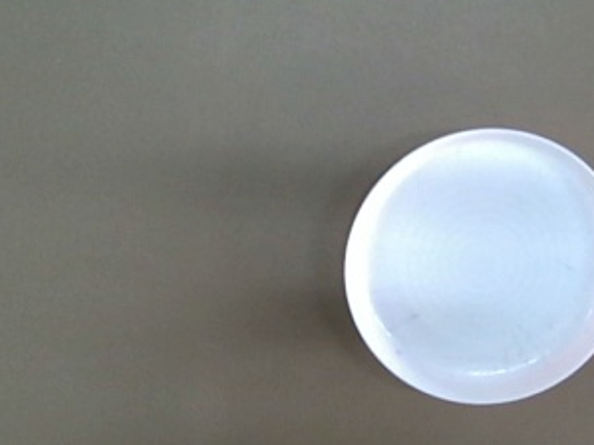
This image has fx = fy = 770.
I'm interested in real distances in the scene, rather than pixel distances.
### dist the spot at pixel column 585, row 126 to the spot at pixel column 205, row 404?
About 31.4 cm, straight-line.

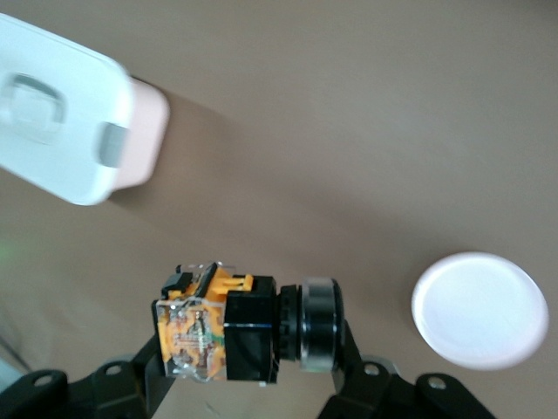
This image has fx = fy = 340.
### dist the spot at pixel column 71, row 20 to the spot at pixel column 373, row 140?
About 65.4 cm, straight-line.

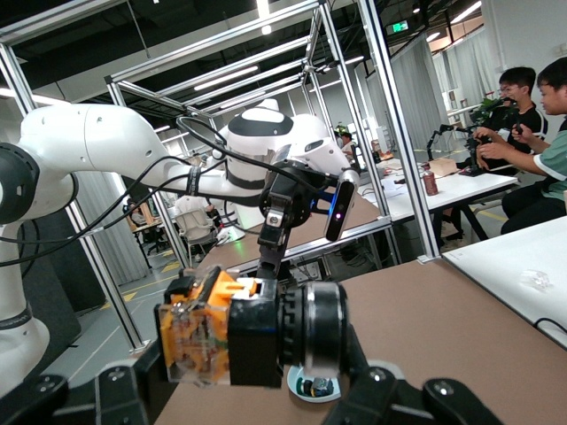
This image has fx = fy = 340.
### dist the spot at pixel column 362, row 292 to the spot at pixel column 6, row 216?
About 98.8 cm, straight-line.

